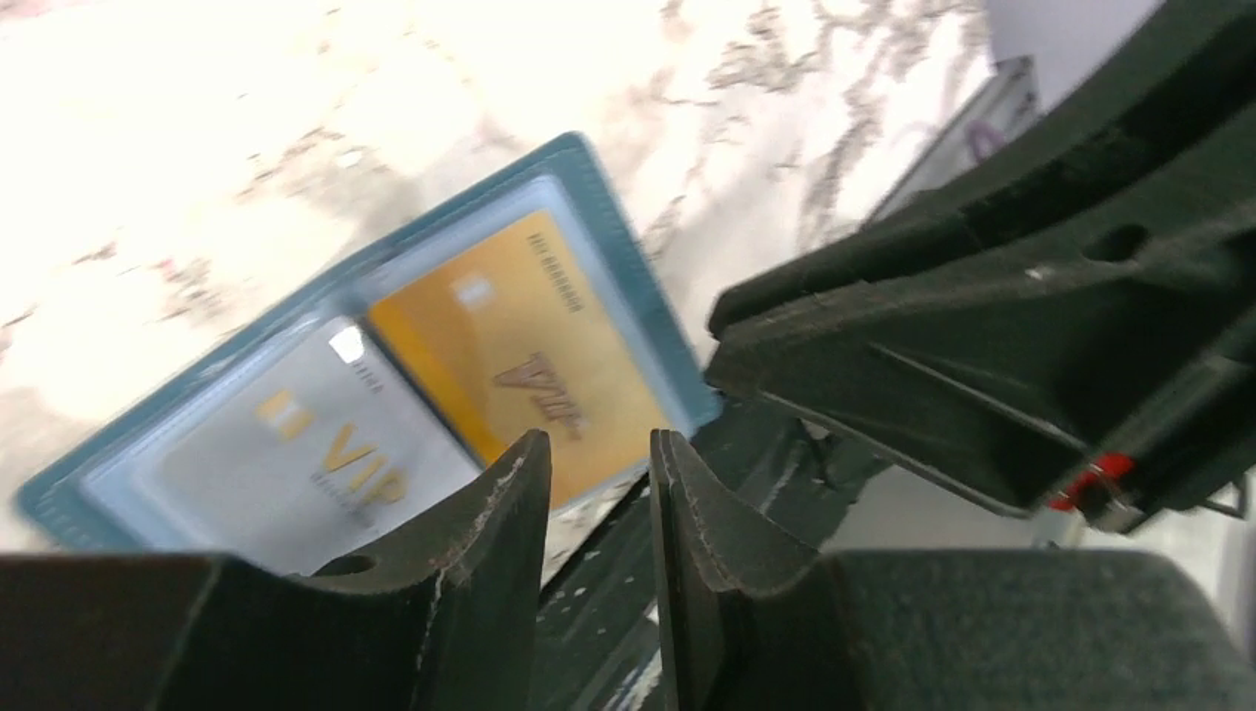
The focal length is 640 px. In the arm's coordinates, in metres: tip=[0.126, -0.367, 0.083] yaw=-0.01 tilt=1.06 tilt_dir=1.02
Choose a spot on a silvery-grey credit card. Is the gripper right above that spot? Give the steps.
Silvery-grey credit card: at (307, 462)
Spot straight below the gripper: (486, 424)
Error right in the picture ≈ -0.047 m
Error up in the picture ≈ -0.006 m
Picture right, in the arm's axes = (cos(yaw), sin(yaw)) = (cos(-0.01), sin(-0.01)) = (1.000, -0.010)
Picture up, in the arm's axes = (-sin(yaw), cos(yaw)) = (0.010, 1.000)
Move = error right · picture right + error up · picture up = -0.047 · (1.000, -0.010) + (-0.006) · (0.010, 1.000) = (-0.047, -0.006) m
Target = tip + move = (0.126, -0.367) + (-0.047, -0.006) = (0.079, -0.373) m
Distance to move = √((-0.047)² + (-0.006)²) = 0.047 m
Lined up (within 0.02 m)? 0.047 ≥ 0.02, so no
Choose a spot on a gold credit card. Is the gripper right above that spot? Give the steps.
Gold credit card: at (499, 332)
Spot straight below the gripper: (486, 424)
Error right in the picture ≈ -0.002 m
Error up in the picture ≈ 0.027 m
Picture right, in the arm's axes = (cos(yaw), sin(yaw)) = (cos(-0.01), sin(-0.01)) = (1.000, -0.010)
Picture up, in the arm's axes = (-sin(yaw), cos(yaw)) = (0.010, 1.000)
Move = error right · picture right + error up · picture up = -0.002 · (1.000, -0.010) + 0.027 · (0.010, 1.000) = (-0.002, 0.027) m
Target = tip + move = (0.126, -0.367) + (-0.002, 0.027) = (0.124, -0.340) m
Distance to move = √((-0.002)² + 0.027²) = 0.027 m
Lined up (within 0.02 m)? 0.027 ≥ 0.02, so no
